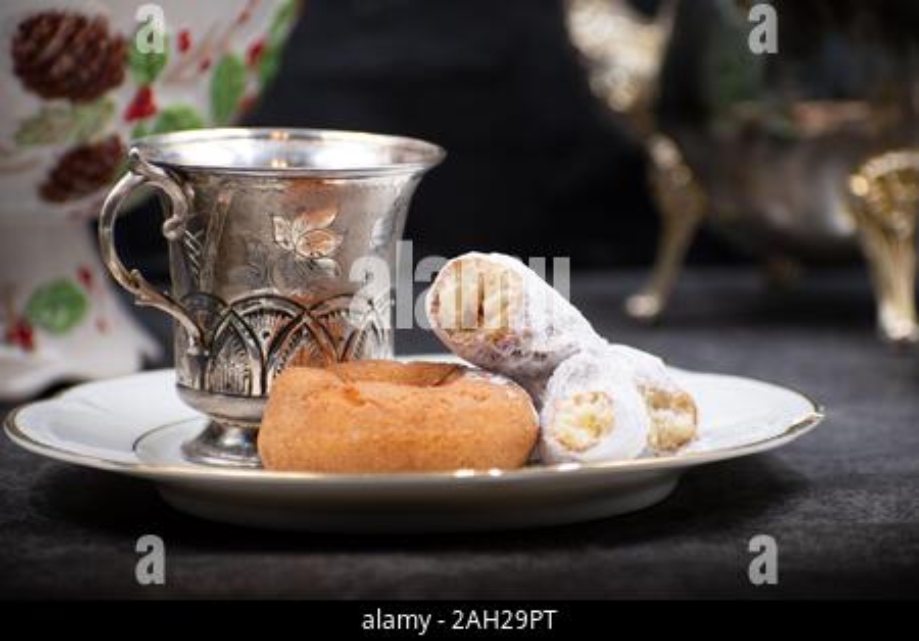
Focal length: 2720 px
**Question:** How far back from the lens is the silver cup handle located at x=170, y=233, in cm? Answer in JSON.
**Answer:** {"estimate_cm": 77.2}

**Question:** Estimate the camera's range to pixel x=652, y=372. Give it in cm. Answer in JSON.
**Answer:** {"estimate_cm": 75.7}

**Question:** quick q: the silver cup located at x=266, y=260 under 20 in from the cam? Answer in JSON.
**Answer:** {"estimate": false}

